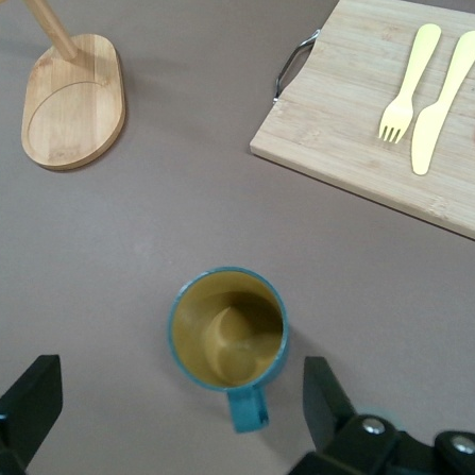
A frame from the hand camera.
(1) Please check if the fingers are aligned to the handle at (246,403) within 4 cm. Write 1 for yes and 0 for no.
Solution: 0
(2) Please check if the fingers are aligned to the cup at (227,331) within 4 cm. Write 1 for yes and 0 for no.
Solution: 0
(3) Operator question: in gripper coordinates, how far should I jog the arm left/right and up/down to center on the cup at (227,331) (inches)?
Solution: Aligning the claw with the cup at (227,331) in the gripper's own frame takes 1.1 in right and 2.0 in down.
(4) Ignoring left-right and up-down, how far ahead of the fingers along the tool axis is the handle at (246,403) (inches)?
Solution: For the fingertips to be even with the handle at (246,403), the arm must advance 3.7 in.
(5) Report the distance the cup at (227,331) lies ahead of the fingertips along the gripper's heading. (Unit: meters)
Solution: Along where the gripper points, the separation between its tips and the cup at (227,331) is 0.201 m.
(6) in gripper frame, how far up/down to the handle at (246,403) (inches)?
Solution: For the arm to point straight at the handle at (246,403), its up/down shift in gripper coordinates is 2.4 in down.
